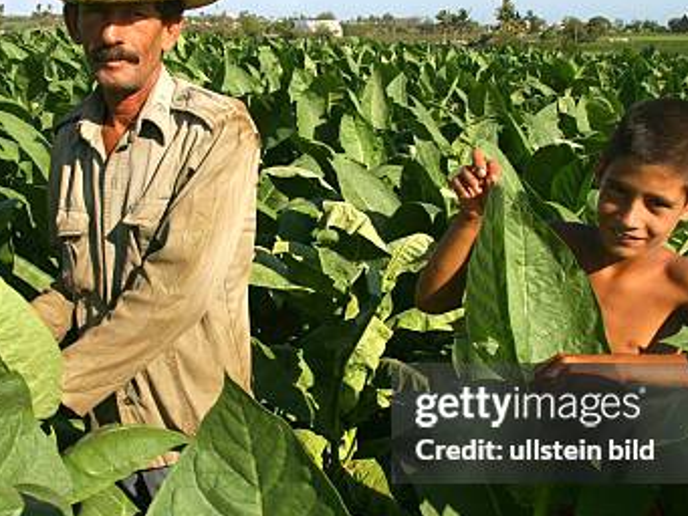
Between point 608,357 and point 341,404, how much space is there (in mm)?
1312

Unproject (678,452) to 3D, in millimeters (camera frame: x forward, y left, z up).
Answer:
(1644, -532, -310)

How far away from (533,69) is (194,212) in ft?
43.0

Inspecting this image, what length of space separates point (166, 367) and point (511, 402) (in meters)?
1.10

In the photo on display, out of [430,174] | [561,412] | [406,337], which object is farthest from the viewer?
[430,174]

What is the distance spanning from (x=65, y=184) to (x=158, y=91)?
385 mm

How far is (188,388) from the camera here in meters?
2.50

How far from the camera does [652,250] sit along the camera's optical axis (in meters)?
2.27

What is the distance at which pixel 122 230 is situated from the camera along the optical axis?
8.04ft

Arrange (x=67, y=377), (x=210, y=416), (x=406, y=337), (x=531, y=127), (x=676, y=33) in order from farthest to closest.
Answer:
(x=676, y=33) → (x=531, y=127) → (x=406, y=337) → (x=67, y=377) → (x=210, y=416)

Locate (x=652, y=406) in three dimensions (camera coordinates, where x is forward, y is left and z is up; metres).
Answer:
(1.68, -0.50, -0.24)

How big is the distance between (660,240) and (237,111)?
102cm

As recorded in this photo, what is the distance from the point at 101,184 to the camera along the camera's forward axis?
2.51 metres

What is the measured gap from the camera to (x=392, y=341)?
3415 mm

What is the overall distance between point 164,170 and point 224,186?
0.19 metres

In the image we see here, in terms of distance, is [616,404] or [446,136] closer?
[616,404]

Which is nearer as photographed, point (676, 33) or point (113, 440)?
point (113, 440)

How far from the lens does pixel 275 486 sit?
0.92 metres

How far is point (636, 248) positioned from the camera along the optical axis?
7.37 ft

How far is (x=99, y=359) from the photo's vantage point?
2177mm

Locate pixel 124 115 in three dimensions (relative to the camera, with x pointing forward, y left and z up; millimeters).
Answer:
(2517, 549, 355)

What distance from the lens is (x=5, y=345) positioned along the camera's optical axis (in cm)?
163

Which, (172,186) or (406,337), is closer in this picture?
(172,186)
